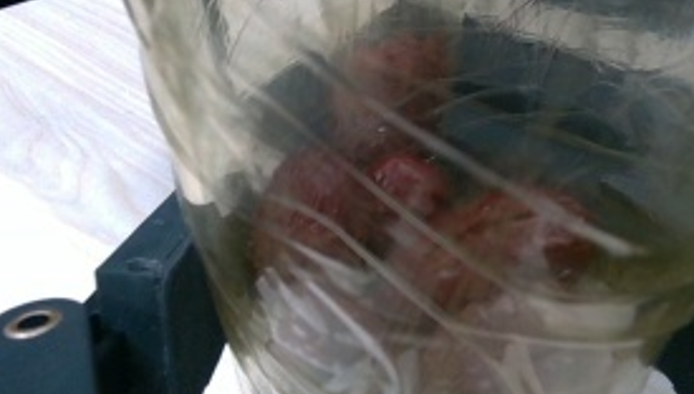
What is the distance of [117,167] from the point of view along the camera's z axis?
275mm

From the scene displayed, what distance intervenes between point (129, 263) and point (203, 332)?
0.053ft

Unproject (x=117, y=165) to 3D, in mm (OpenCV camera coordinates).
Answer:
(-113, -16, 276)

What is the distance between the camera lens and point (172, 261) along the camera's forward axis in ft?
0.240

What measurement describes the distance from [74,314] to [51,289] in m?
0.174

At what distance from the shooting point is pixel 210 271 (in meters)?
0.082

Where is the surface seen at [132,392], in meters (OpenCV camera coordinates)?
(-0.028, 0.025, 0.074)

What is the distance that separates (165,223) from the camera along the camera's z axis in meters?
0.084

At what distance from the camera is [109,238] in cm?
24.0

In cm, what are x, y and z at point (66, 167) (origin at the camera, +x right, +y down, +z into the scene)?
(-13.8, -1.5, 27.6)

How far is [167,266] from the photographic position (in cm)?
7.2

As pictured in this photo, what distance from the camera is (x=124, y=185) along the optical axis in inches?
10.46

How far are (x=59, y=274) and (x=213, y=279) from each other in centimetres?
17.2

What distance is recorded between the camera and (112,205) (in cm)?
25.5

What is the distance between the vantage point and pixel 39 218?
0.249 m

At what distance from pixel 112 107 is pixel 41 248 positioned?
0.108 metres
